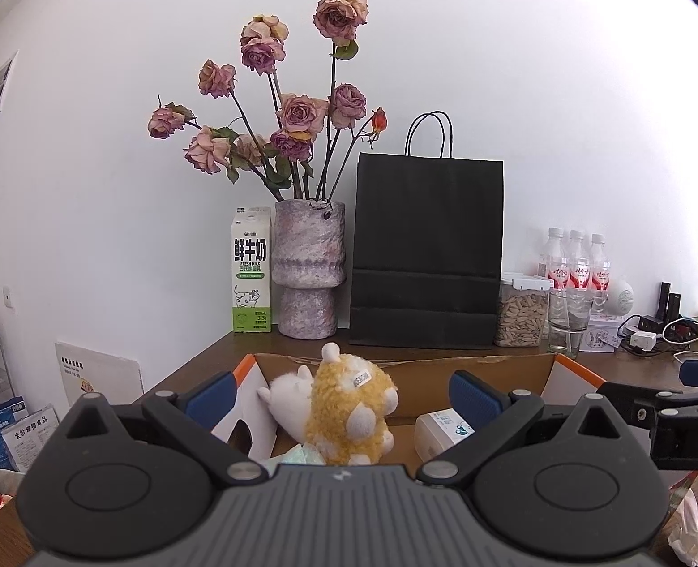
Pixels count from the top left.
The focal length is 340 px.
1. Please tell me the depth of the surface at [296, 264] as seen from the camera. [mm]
556 mm
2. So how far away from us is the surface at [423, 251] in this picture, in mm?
547 mm
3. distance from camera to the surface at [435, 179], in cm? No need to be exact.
54 cm
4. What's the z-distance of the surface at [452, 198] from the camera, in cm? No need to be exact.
53 cm
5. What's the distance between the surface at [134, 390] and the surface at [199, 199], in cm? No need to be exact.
57 cm
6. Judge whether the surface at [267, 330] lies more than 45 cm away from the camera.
yes
